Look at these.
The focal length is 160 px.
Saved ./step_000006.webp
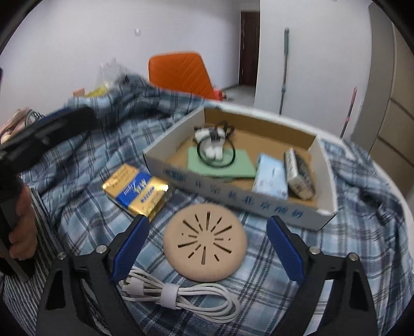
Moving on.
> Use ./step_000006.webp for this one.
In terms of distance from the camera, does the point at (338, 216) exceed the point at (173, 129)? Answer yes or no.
No.
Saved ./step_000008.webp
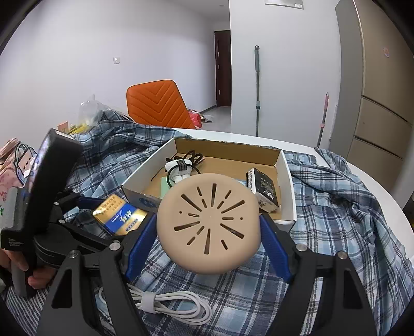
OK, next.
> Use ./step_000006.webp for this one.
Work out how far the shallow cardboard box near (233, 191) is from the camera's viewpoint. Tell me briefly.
Roughly 16.1 cm from the viewpoint.
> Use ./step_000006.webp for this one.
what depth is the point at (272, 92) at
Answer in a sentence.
I'd say 113.9 cm.
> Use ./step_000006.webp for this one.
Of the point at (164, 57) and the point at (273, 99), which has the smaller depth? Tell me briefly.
The point at (164, 57).
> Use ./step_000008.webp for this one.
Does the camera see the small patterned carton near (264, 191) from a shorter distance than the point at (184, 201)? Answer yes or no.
No.
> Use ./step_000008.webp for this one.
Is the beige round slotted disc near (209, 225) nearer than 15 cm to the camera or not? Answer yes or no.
Yes.
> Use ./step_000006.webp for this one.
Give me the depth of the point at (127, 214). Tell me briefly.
Close to 17.5 cm.
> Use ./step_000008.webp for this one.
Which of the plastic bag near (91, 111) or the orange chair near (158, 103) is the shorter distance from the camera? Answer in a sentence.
The plastic bag is the nearer one.
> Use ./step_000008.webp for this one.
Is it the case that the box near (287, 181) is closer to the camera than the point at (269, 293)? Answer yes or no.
No.
